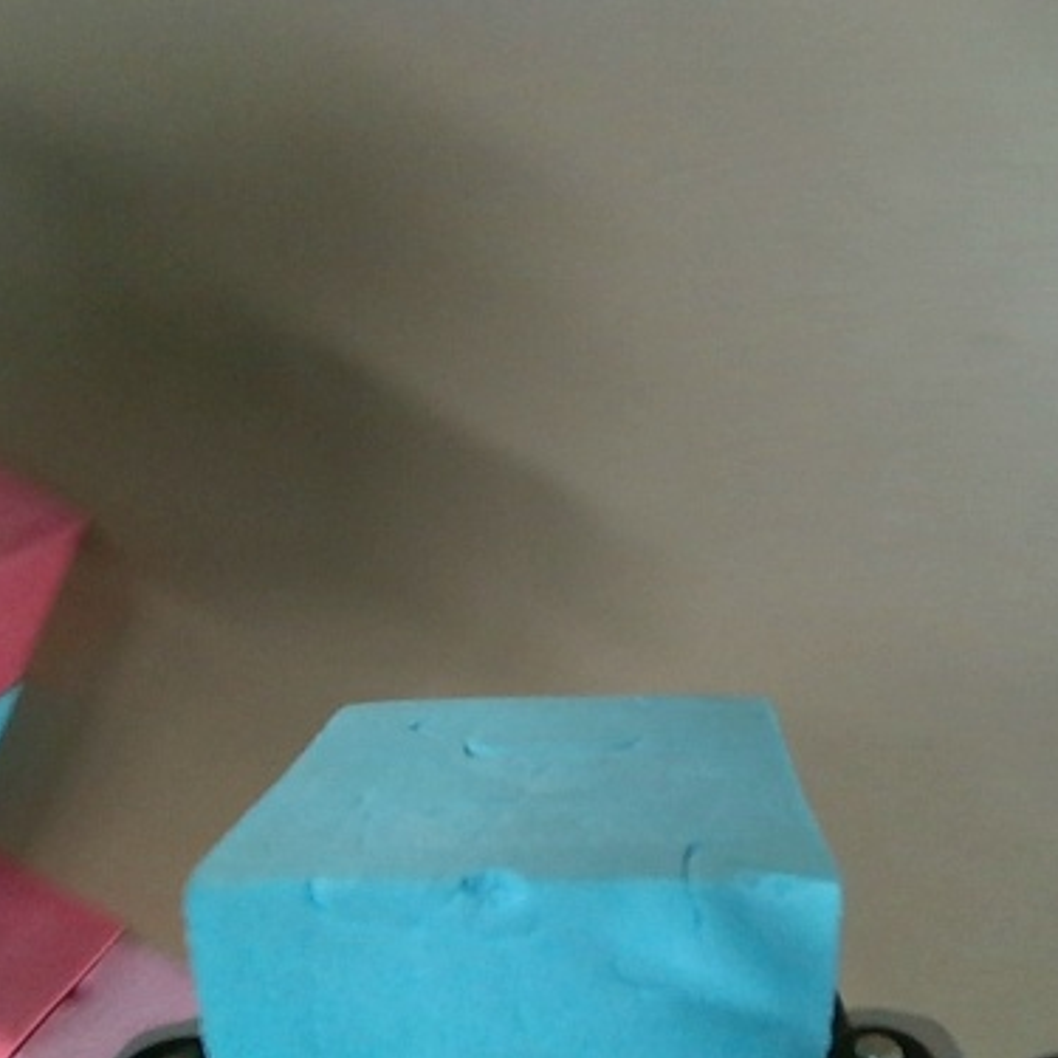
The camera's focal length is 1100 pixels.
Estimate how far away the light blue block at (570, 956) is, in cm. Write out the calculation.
Actual size ≈ 6.0 cm
Edge pixels: (193, 956), (836, 956)
Size in pixels = 836 - 193 = 643 px
Depth = focal length × actual size / size in pixels = 1100 × 6.0 / 643 = 10.3 cm
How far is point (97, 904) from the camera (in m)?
0.340
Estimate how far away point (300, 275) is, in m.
0.281
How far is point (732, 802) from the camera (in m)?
0.116
